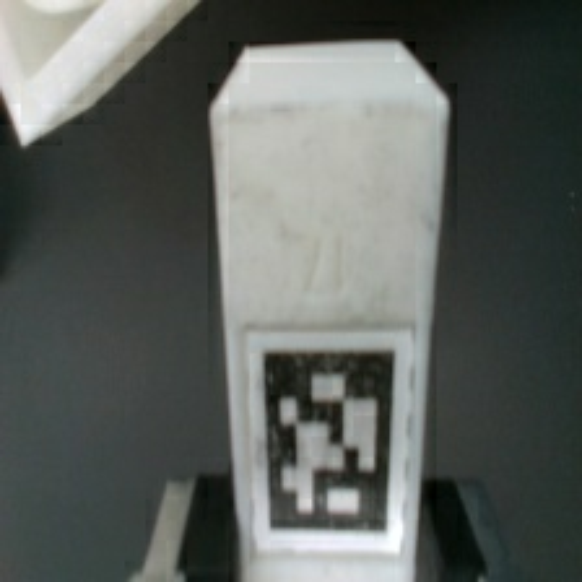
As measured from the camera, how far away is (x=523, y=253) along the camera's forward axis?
0.130 meters

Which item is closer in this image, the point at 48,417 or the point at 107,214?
the point at 107,214

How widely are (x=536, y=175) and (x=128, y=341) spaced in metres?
0.140

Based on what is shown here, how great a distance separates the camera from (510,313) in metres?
0.135

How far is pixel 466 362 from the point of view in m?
0.140

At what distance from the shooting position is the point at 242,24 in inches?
4.79

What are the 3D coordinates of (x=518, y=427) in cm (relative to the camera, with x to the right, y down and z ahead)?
(7.8, 2.8, 14.5)

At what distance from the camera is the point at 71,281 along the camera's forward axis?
0.485 ft

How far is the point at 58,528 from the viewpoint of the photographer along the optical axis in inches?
6.94

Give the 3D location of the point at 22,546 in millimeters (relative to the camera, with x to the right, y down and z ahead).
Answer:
(-121, 65, 181)

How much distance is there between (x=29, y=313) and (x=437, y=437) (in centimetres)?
15.2

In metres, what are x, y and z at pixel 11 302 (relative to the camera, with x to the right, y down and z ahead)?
(-0.105, 0.003, 0.152)

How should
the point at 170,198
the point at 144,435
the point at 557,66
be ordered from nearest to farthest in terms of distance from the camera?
the point at 557,66
the point at 170,198
the point at 144,435

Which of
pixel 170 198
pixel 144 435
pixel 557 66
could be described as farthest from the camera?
pixel 144 435

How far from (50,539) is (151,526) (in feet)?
0.155

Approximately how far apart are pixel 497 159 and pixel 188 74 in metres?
0.095

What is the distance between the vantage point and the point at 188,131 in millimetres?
131

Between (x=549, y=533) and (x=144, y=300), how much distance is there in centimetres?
15.7

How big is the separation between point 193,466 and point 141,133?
7.4 cm

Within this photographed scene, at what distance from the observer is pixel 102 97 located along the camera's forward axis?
0.131 meters

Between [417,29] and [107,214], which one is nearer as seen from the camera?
[417,29]

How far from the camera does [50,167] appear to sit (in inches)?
5.45

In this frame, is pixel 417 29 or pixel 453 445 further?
pixel 453 445
